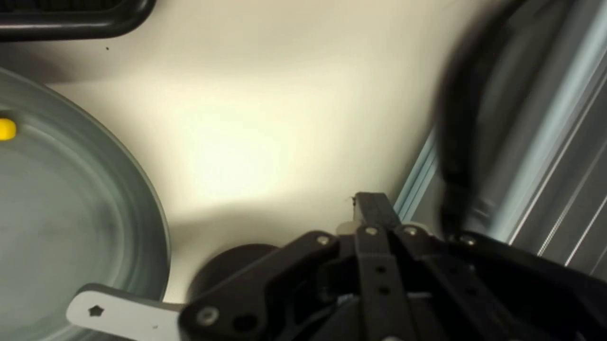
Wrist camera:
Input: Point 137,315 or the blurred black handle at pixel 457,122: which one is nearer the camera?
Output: point 137,315
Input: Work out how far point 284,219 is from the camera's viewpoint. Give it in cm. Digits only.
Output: 30.8
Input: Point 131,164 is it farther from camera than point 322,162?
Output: no
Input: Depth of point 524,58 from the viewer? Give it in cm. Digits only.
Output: 25.0
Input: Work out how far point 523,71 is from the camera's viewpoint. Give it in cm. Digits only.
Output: 25.0
